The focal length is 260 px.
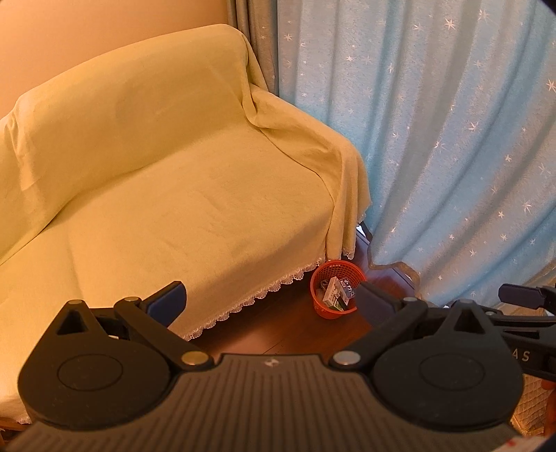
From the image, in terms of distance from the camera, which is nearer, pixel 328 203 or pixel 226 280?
pixel 226 280

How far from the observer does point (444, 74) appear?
1.569ft

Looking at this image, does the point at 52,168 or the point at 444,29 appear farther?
the point at 52,168

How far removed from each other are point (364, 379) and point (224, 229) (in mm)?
726

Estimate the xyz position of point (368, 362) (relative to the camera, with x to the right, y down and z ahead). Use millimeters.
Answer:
(24, 36, 61)

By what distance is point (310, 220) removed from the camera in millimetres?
810

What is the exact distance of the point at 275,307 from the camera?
1.01m

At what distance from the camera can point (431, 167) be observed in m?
0.63

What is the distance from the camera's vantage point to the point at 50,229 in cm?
70.9

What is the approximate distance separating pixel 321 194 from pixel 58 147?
0.90m

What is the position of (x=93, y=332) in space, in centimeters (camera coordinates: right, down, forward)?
(-5.7, 3.4, 6.3)

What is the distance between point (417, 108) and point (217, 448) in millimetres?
810

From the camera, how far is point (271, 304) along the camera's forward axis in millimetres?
1021

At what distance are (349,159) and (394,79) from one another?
0.29m

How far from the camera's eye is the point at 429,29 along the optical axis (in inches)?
17.25

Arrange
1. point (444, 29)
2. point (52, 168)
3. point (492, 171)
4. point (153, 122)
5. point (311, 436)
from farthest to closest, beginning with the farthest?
point (153, 122), point (52, 168), point (492, 171), point (444, 29), point (311, 436)

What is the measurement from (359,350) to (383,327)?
0.02 metres

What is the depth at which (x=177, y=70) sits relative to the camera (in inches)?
29.56

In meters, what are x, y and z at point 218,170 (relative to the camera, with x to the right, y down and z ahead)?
(-0.201, -0.192, 0.902)

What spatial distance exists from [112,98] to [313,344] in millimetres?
1124

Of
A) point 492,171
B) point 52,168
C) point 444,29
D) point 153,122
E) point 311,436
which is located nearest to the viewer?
point 311,436

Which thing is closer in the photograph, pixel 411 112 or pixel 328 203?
pixel 411 112

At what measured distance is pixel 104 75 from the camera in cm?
60.1
